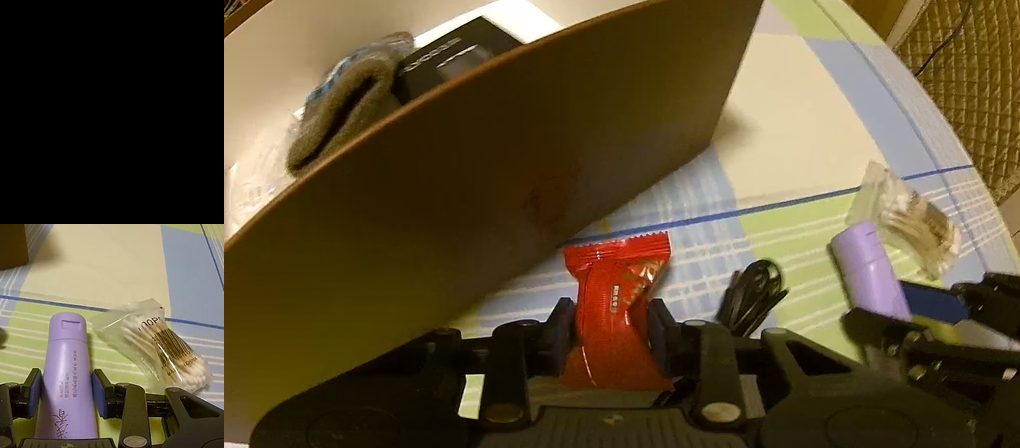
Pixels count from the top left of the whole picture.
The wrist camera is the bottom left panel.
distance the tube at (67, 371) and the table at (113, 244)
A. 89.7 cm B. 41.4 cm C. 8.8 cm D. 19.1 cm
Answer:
D. 19.1 cm
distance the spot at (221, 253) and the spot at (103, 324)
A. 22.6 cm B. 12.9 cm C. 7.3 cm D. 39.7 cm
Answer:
A. 22.6 cm
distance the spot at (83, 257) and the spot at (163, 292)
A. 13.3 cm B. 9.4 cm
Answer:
B. 9.4 cm
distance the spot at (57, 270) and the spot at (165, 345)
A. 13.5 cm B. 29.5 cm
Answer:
A. 13.5 cm
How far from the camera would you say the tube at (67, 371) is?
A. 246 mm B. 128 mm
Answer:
B. 128 mm
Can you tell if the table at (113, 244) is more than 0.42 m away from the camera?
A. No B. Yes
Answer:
A. No
